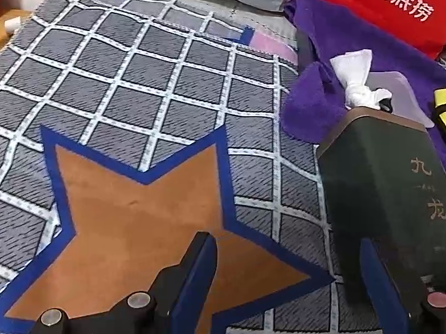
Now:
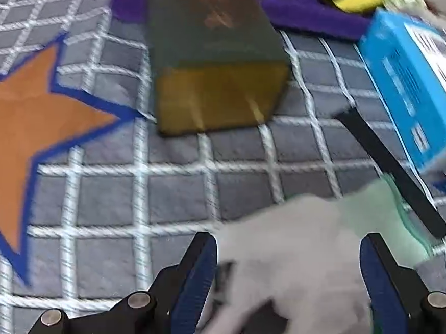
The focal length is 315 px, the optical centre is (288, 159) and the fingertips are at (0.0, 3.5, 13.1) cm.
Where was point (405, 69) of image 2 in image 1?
out of view
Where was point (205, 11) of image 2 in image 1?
[426, 197]
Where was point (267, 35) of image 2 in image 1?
out of view
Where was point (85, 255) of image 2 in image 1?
out of view
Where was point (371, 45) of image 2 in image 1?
out of view
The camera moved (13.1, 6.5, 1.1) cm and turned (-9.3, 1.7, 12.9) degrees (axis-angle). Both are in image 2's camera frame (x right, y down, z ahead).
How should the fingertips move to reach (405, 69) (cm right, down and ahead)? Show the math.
Same point in image 1: out of view, so can't triangulate
Estimated depth ≈ 25.4 cm
Right of the camera ≈ 10.3 cm
Down from the camera ≈ -7.9 cm
From the fingertips = (right, down, depth) - fingertips = (10.3, -7.9, 25.4) - (0.0, 3.5, 13.1) = (10.3, -11.4, 12.3) cm
Between the fingers? no
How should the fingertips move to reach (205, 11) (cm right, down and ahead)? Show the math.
Same point in image 1: (426, 197)
Lens distortion: too large to triangulate
Estimated depth ≈ 17.3 cm
Right of the camera ≈ -5.1 cm
Down from the camera ≈ -9.1 cm
From the fingertips = (right, down, depth) - fingertips = (-5.1, -9.1, 17.3) - (0.0, 3.5, 13.1) = (-5.1, -12.6, 4.2) cm
Between the fingers? no
